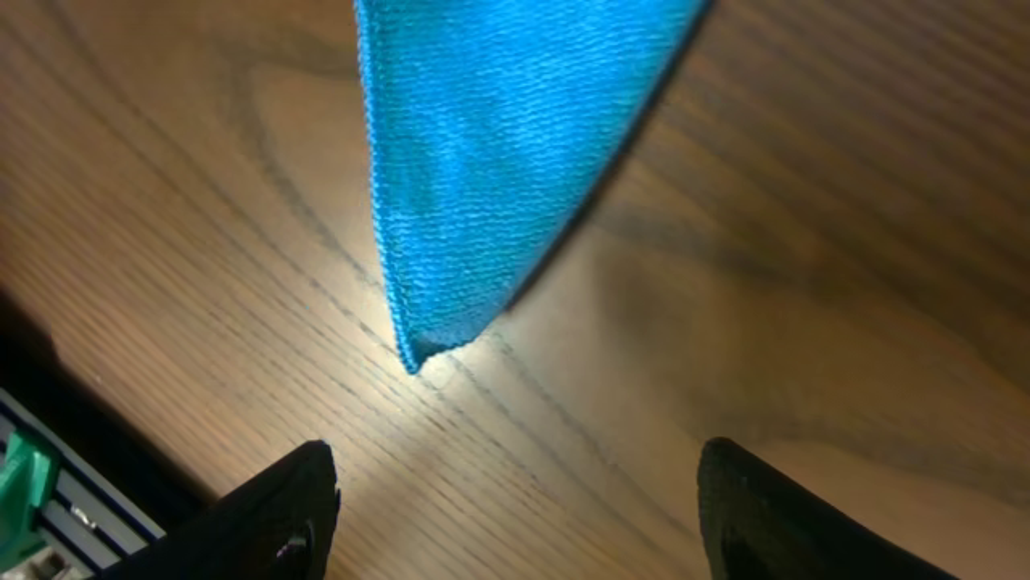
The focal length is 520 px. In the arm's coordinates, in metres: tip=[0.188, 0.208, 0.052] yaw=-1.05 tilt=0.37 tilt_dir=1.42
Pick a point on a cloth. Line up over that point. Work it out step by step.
Cloth: at (509, 81)
Where the gripper would land: (576, 362)
Offset right in the picture ≈ -0.015 m
Offset up in the picture ≈ 0.078 m
Picture right, in the arm's axes = (cos(yaw), sin(yaw)) = (cos(-1.05), sin(-1.05)) = (0.498, -0.867)
Picture up, in the arm's axes = (-sin(yaw), cos(yaw)) = (0.867, 0.498)
Move = offset right × picture right + offset up × picture up = -0.015 × (0.498, -0.867) + 0.078 × (0.867, 0.498) = (0.060, 0.052) m
Goal = tip + move = (0.188, 0.208) + (0.060, 0.052) = (0.248, 0.260) m
Distance to move = √(0.060² + 0.052²) = 0.079 m
Lined up to begin with (within 0.02 m)? 0.079 ≥ 0.02, so no
